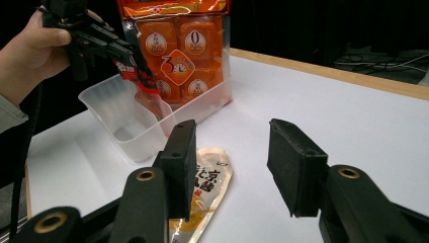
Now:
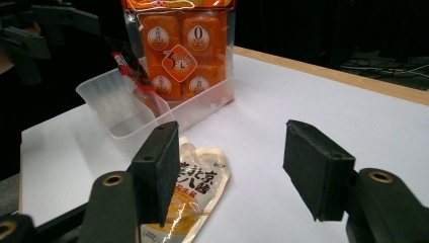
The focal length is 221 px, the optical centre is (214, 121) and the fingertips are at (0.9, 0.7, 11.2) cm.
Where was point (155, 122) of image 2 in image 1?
[158, 124]
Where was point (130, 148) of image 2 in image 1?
[134, 152]
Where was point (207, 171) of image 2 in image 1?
[210, 170]
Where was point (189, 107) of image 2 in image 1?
[190, 109]
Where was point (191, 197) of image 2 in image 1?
[197, 196]
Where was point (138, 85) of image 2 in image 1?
[142, 89]
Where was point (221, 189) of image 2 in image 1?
[224, 187]
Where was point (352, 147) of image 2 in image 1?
[345, 142]
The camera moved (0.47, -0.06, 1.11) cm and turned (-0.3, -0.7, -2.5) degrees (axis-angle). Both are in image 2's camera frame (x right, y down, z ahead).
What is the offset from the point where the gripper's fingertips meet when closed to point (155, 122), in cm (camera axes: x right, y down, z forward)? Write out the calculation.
In image 1: (158, 124)
Lens distortion: small
Corrected for the turn = (158, 124) rotated by (0.3, 0.7, 2.5) degrees = (161, 120)
Parallax in x = 161 - 155 = 6 px, too small to triangulate
Depth by eye: about 30.5 cm
Right of the camera = (x - centre x) * depth / focal length = (155 - 214) * 30.5 / 221 = -8.1 cm
Down from the camera = (y - centre y) * depth / focal length = (122 - 121) * 30.5 / 221 = 0.1 cm
From the fingertips = (right, down, depth) - fingertips = (-8.1, 0.1, 30.5) - (0.9, 0.7, 11.2) = (-9.0, -0.6, 19.3) cm
If I closed now, would that point be between the fingertips? no
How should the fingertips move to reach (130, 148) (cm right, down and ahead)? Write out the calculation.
In image 1: (134, 152)
Lens distortion: small
Corrected for the turn = (134, 152) rotated by (0.3, 0.7, 2.5) degrees = (136, 147)
Parallax in x = 136 - 130 = 6 px, too small to triangulate
Depth by eye: about 30.4 cm
Right of the camera = (x - centre x) * depth / focal length = (130 - 214) * 30.4 / 221 = -11.6 cm
Down from the camera = (y - centre y) * depth / focal length = (148 - 121) * 30.4 / 221 = 3.7 cm
From the fingertips = (right, down, depth) - fingertips = (-11.6, 3.7, 30.4) - (0.9, 0.7, 11.2) = (-12.5, 3.0, 19.2) cm
If I closed now, would that point be between the fingertips? no
